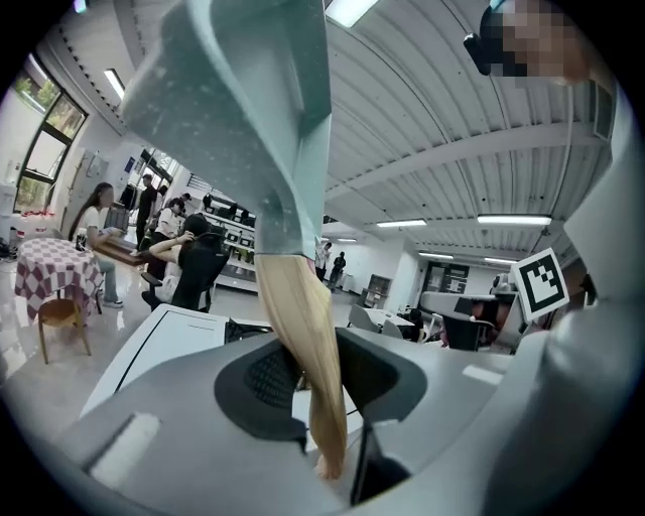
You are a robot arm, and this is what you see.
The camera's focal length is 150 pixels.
<question>Could you work out the distance between pixel [387, 190] and pixel [415, 265] in m? No need to be exact. Leave out the unit.</question>
<answer>3.8</answer>
<question>Looking at this photo, what's the depth of pixel [354, 123] in m? No need to be exact. Leave out the unit.</question>
<answer>1.6</answer>
<question>Could you estimate how far pixel [435, 185] is from the camera in m? No need to be exact. Leave out the unit.</question>
<answer>2.2</answer>
<question>Pick the farther one: pixel [195, 294] or pixel [360, 274].</question>
<answer>pixel [360, 274]</answer>
